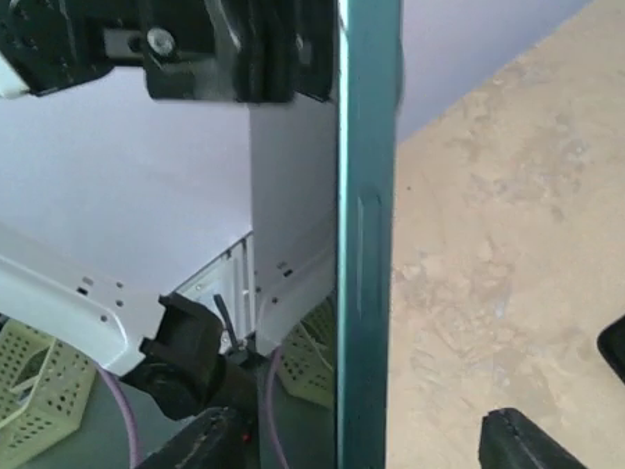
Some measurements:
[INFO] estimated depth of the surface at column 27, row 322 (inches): 17.0
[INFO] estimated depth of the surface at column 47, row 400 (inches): 29.9
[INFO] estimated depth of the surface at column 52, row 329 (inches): 17.2
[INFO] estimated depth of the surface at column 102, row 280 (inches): 18.0
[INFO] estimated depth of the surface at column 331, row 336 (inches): 3.1
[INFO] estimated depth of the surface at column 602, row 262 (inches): 15.7
